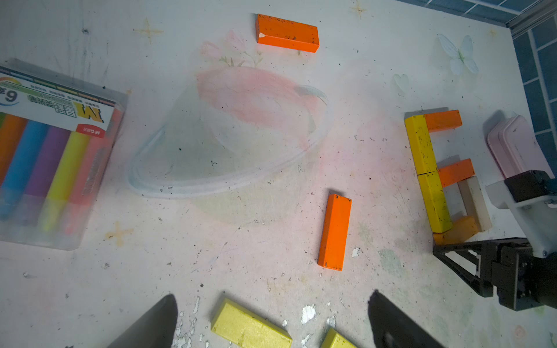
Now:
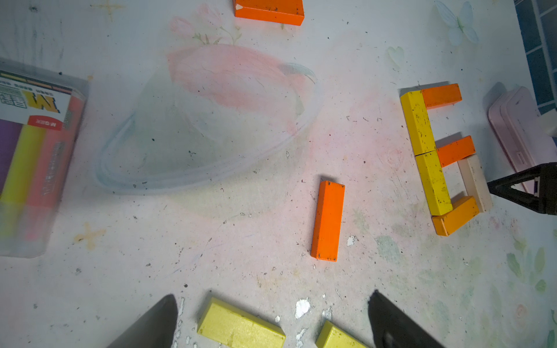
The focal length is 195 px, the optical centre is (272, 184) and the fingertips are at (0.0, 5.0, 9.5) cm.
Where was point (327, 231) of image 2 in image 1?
[333, 241]
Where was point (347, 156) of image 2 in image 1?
[354, 172]
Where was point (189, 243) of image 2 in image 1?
[207, 245]
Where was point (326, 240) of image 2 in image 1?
[333, 250]
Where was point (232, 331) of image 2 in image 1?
[243, 331]
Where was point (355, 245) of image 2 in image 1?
[359, 256]
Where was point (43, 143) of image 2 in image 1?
[87, 148]
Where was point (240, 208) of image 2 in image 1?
[254, 215]
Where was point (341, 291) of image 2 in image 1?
[345, 300]
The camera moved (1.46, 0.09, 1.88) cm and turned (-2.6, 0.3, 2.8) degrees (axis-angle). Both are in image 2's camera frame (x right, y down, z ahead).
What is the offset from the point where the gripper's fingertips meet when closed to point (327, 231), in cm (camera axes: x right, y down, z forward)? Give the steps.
Match in image 1: (333, 241)
Lens distortion: small
Without the rotation = (333, 241) rotated by (2.6, -0.3, -2.8) degrees = (334, 228)
Disparity in x = 334 − 327 = 7 px, too small to triangulate
Estimated depth ≈ 23.3 cm
Right of the camera ≈ 6.5 cm
Down from the camera ≈ 5.2 cm
Offset = (right, down, depth) − fingertips = (6.5, 5.2, 23.3) − (0.0, 5.0, 9.5) = (6.5, 0.2, 13.8) cm
Would the fingertips close on that exact spot? no
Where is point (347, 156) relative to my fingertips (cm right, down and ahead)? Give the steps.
Match in image 1: (354, 172)
Lens distortion: small
Without the rotation = (354, 172) rotated by (2.6, -0.3, -2.8) degrees = (352, 159)
Disparity in x = 352 − 347 = 5 px, too small to triangulate
Estimated depth ≈ 26.7 cm
Right of the camera ≈ 10.2 cm
Down from the camera ≈ -3.6 cm
Offset = (right, down, depth) − fingertips = (10.2, -3.6, 26.7) − (0.0, 5.0, 9.5) = (10.2, -8.6, 17.2) cm
Would the fingertips close on that exact spot? no
